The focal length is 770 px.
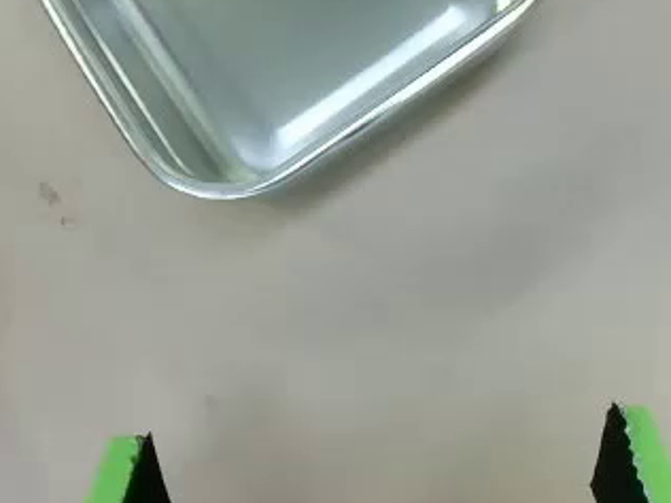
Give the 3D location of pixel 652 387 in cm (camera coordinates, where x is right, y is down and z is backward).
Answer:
(9.8, 4.2, -22.3)

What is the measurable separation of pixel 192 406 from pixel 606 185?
15.0 cm

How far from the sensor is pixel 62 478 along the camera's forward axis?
0.825 feet

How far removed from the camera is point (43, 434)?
25.3 cm

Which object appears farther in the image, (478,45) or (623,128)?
(623,128)

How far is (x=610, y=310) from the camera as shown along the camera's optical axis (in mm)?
226

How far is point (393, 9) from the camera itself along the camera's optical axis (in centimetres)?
23.9

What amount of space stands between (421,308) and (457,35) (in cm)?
8.7

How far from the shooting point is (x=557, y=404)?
22.7 centimetres

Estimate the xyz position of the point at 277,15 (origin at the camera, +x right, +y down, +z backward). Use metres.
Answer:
(-0.019, -0.078, -0.245)

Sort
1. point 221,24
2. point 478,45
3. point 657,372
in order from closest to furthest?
point 478,45, point 657,372, point 221,24

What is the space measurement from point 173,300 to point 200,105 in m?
0.064

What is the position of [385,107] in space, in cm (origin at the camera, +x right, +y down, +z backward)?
(1.3, -3.8, -19.8)

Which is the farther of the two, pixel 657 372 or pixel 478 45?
pixel 657 372

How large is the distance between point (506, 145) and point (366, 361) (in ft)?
0.263

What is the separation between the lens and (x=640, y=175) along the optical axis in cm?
22.7

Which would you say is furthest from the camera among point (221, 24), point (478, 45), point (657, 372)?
point (221, 24)

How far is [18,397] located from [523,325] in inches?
6.88

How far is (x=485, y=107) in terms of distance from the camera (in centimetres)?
23.6

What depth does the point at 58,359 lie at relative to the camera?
9.98 inches

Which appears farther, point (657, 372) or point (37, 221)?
point (37, 221)

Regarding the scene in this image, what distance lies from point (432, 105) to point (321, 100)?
0.115 feet

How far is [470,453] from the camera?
230 mm
